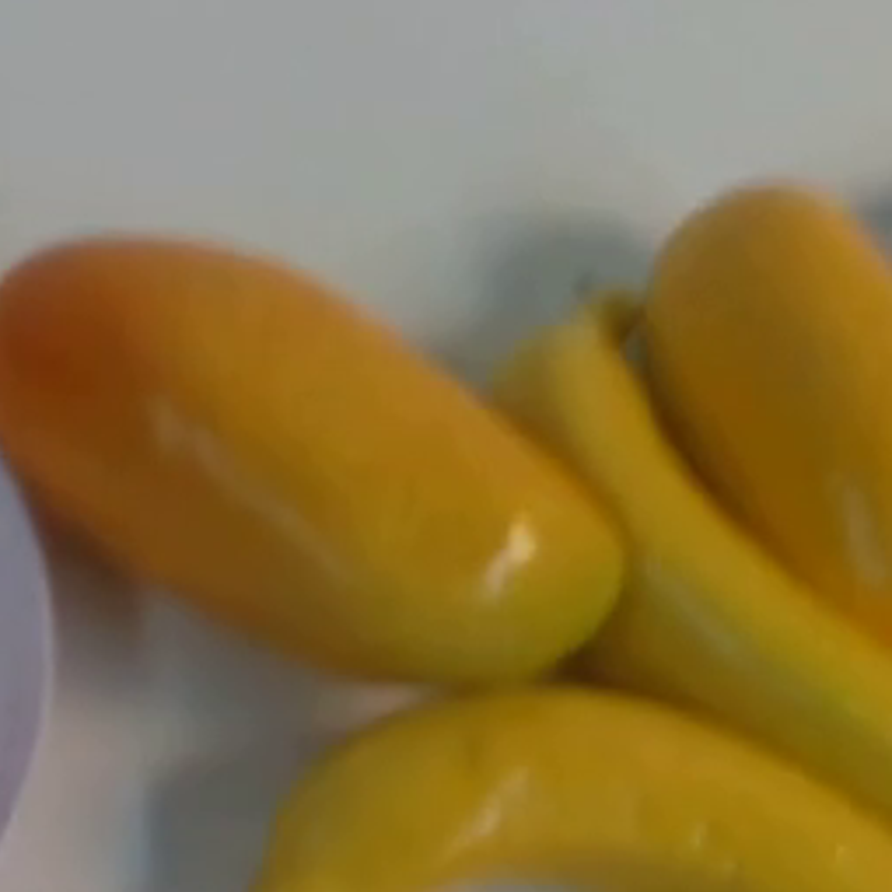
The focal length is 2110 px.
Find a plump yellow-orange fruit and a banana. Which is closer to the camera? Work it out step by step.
Plump yellow-orange fruit: pixel (204, 411), depth ~ 34.5 cm
Banana: pixel (718, 634), depth ~ 38.1 cm
Depths: 34.5 < 38.1
Closer: plump yellow-orange fruit
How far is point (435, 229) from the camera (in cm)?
45.8
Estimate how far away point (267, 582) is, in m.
0.35
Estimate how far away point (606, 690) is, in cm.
39.2
